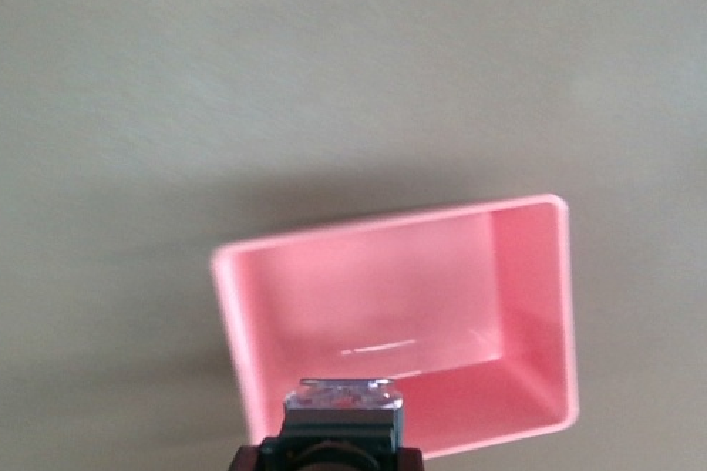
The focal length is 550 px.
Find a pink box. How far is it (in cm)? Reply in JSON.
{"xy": [445, 300], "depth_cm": 30.8}
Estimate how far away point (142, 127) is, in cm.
26.6
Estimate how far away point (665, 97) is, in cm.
30.0
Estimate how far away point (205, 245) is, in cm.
28.3
